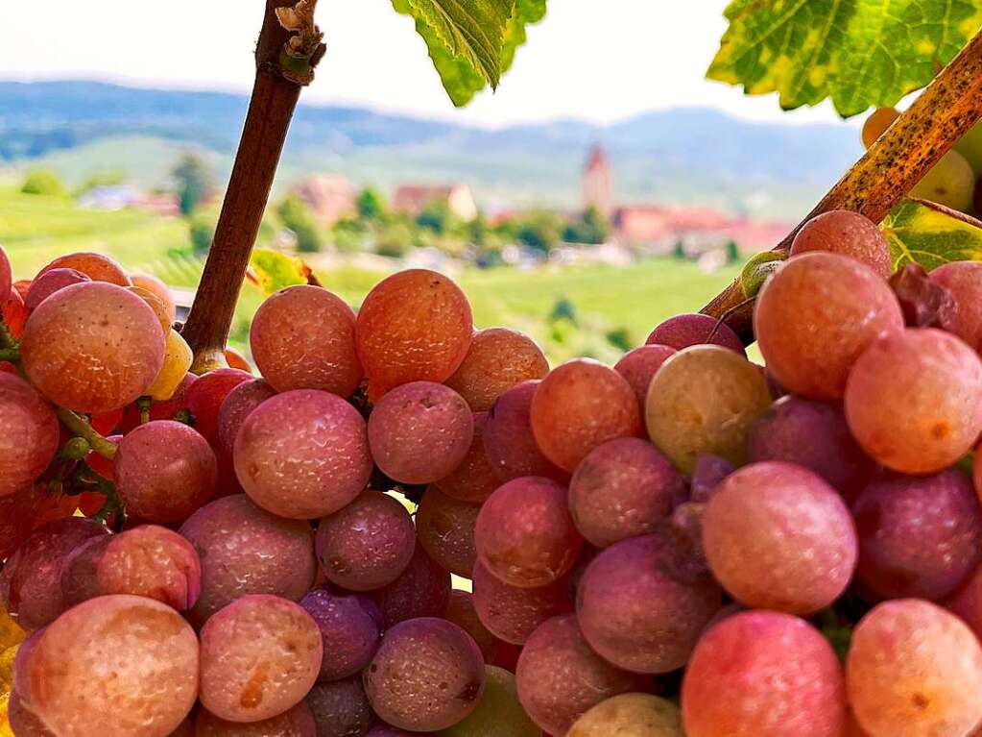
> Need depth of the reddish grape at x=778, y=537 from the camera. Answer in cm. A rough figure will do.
14
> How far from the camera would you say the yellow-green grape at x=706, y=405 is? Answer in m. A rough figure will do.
0.16
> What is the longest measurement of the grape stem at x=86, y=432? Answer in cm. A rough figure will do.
1
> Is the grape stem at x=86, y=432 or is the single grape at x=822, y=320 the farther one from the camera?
grape stem
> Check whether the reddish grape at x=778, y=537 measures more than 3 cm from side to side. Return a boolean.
false
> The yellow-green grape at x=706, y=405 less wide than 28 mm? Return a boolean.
true
